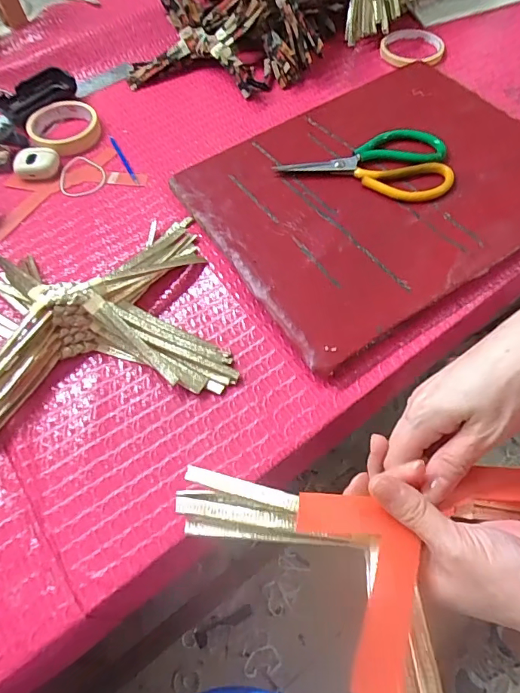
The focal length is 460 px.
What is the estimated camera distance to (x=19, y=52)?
0.659m

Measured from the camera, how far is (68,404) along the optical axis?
42.2cm

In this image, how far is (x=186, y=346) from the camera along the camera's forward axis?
427mm

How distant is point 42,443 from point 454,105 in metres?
0.611

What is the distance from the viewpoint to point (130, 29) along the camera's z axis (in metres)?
0.707

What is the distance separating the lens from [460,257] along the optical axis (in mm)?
453

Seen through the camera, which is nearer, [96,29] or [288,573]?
[96,29]

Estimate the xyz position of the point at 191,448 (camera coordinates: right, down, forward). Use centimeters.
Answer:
(-6.0, 8.8, 39.6)

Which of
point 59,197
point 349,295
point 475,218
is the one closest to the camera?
point 349,295

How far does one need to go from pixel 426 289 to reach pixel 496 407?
221 millimetres

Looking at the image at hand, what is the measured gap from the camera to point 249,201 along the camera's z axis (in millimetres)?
515

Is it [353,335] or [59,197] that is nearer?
[353,335]

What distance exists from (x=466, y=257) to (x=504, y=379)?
0.824ft

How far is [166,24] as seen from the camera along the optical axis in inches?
27.71

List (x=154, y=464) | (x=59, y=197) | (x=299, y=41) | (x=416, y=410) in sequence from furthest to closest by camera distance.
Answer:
(x=299, y=41), (x=59, y=197), (x=154, y=464), (x=416, y=410)

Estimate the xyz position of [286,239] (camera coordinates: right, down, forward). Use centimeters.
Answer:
(2.8, -11.3, 48.1)

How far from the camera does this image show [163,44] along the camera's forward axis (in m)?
0.723

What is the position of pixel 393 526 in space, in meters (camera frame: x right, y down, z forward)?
(0.069, 0.094, 0.238)

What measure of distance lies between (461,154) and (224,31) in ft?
1.235

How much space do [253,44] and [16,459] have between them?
630 mm

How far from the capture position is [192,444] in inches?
15.64

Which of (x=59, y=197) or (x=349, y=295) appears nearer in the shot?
(x=349, y=295)

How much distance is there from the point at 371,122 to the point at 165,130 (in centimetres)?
27.0
